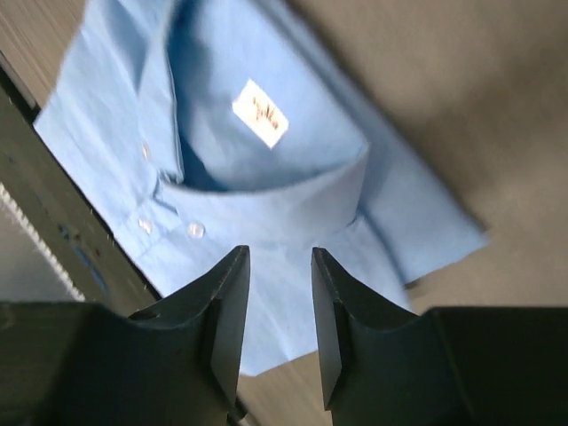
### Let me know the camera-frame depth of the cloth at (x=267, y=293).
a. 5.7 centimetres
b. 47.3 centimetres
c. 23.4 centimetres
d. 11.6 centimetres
c

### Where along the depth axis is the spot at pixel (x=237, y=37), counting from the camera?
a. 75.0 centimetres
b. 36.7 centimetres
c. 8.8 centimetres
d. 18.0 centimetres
d

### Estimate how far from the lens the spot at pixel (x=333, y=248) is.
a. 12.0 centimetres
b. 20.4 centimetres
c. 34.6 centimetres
b

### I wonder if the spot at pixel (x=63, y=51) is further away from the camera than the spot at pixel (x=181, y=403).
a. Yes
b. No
a

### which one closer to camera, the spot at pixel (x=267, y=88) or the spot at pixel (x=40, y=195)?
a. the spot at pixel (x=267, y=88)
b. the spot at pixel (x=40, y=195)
a

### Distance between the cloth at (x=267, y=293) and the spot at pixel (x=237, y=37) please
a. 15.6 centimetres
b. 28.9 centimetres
a

